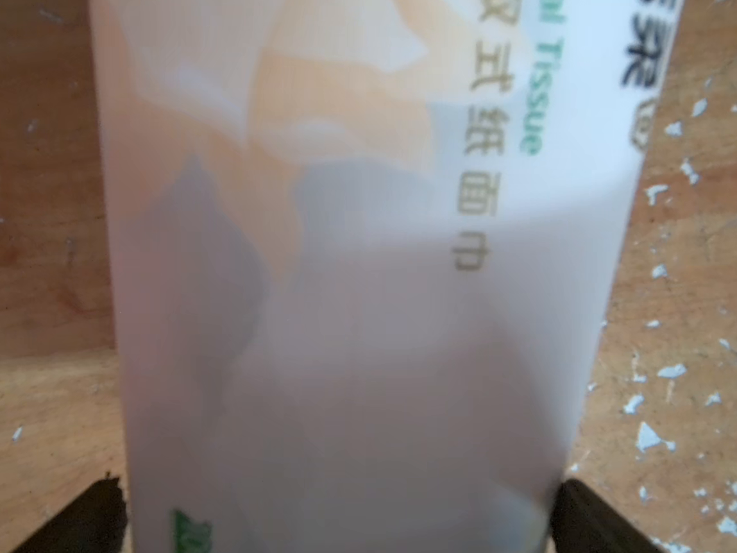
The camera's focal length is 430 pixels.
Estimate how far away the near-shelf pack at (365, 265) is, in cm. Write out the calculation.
Actual size ≈ 8.3 cm
Endpoints: (111, 265), (618, 265)
Size in the image = 618 − 111 = 507 px
Depth = focal length × actual size ÷ size in the image = 430 × 8.3 ÷ 507 = 7.0 cm
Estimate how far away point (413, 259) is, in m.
0.066
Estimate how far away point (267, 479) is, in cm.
7.4
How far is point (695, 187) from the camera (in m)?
0.126
